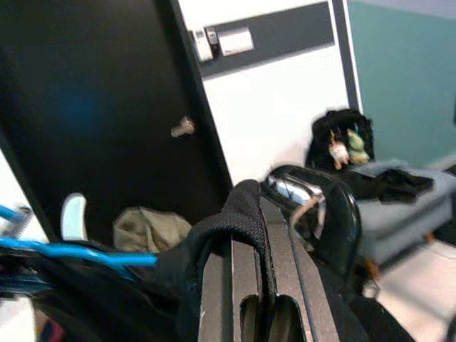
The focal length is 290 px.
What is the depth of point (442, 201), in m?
1.114
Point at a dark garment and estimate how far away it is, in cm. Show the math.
Location: (395, 185)
Opposite edges: (384, 202), (385, 171)
Size in the image = √((385 − 384)² + (202 − 171)²) = 31 px
True size ≈ 11.7 cm
Depth = focal length × true size / size in the image = 290 × 11.7 / 31 = 109.5 cm
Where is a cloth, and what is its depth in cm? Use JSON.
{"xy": [141, 228], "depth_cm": 116.1}
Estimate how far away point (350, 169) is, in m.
1.176
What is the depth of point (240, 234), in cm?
7.8
